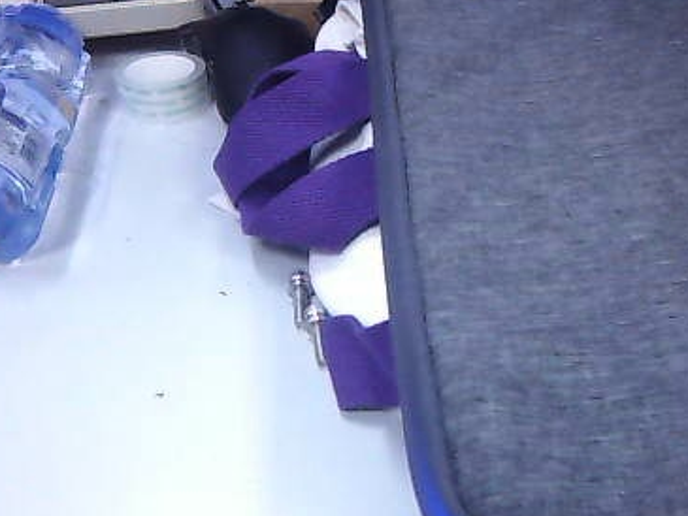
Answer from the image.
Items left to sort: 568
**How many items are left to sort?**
There are 568 items left to sort.

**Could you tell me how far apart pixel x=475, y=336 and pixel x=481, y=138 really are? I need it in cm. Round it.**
Roughly 9 cm.

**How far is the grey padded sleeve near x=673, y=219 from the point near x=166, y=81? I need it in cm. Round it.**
Roughly 30 cm.

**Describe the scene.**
A large grey fabric item with a blue edge fills the right side of the view. Beside it are a folded purple strap, some white and black items, and two small metal pieces. A roll of clear tape and a translucent blue plastic item are on the left.

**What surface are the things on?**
They are on a smooth white surface.

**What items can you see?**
Purple strap, clear tape roll, blue plastic item, metal pieces, grey fabric item

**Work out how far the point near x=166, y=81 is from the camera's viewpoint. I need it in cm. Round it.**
Roughly 46 cm.

